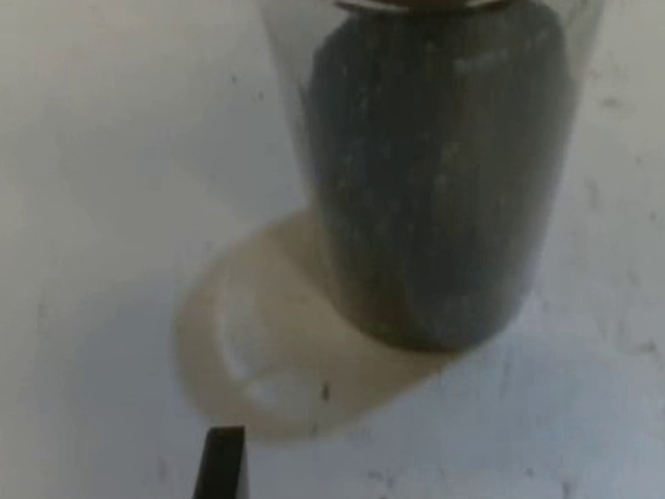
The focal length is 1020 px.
the jar at [435, 111] depth value: 19.2 cm
Euclidean the jar at [435, 111]–the surface at [413, 394]: 12.5 cm
closest between the surface at [474, 168] and the surface at [413, 394]: the surface at [474, 168]
distance camera to the surface at [262, 284]: 31.7 cm
